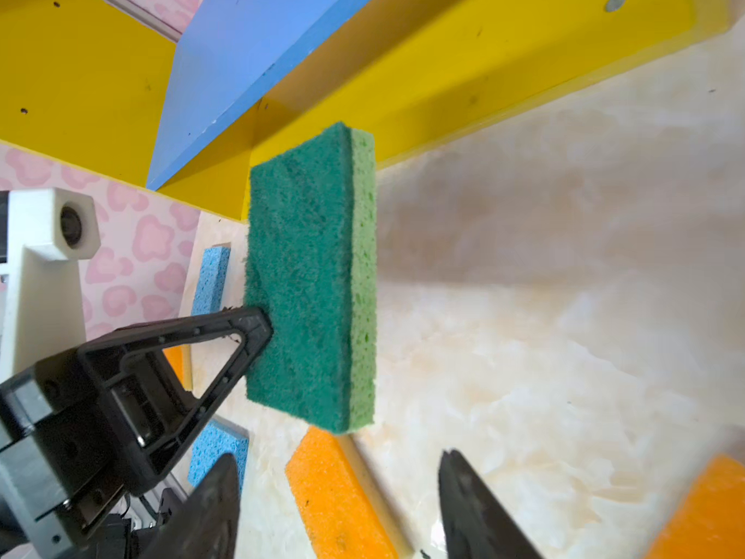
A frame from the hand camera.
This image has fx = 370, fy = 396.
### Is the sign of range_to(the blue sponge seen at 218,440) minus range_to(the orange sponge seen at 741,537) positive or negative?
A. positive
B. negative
A

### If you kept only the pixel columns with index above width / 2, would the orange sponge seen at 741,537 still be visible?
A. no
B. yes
B

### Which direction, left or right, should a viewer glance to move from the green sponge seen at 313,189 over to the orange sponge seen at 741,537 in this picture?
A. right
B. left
A

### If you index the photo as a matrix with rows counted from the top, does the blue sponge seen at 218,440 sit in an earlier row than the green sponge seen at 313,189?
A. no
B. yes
A

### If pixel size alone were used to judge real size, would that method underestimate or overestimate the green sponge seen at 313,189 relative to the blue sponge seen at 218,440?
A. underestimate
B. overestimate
B

